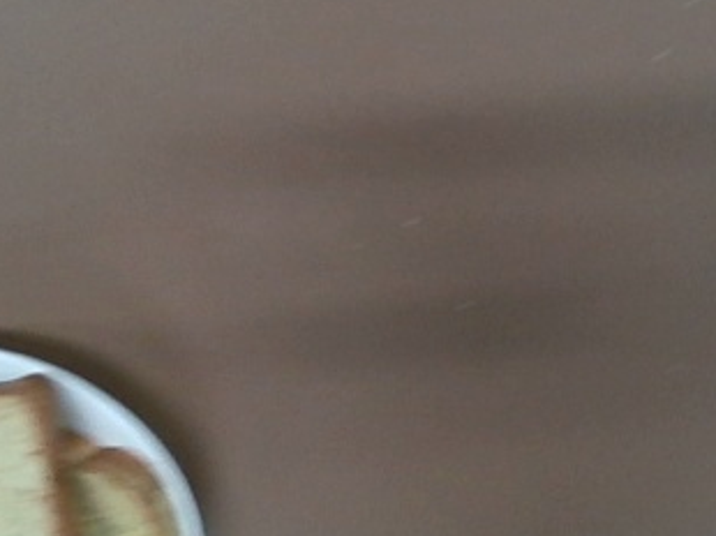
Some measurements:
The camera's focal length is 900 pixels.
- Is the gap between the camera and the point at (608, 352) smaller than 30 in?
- yep
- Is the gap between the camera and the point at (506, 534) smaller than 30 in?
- yep
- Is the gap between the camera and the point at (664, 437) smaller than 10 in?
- nope
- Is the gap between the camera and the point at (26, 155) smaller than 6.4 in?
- nope
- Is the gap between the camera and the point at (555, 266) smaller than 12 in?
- nope
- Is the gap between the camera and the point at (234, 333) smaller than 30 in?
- yep
